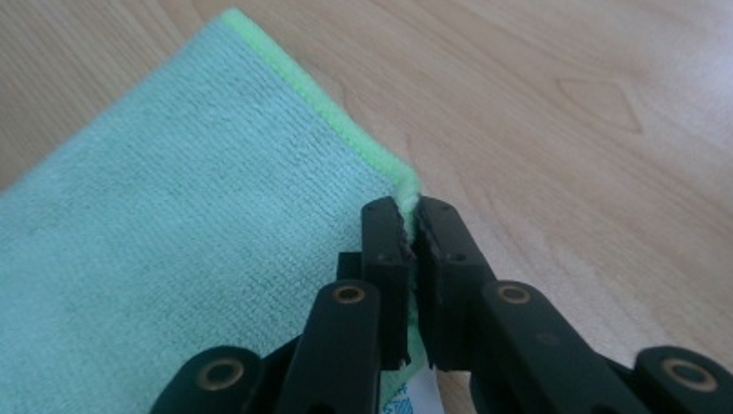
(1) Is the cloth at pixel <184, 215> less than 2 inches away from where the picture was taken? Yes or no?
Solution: No
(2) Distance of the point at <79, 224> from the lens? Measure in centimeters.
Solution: Approx. 10.1 centimeters
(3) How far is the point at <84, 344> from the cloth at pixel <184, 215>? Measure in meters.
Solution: Approx. 0.036 meters
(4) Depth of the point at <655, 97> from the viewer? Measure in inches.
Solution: Approx. 5.2 inches
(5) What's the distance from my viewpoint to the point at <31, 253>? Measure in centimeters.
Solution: Approx. 9.9 centimeters
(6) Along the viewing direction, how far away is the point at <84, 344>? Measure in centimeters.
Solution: Approx. 9.0 centimeters
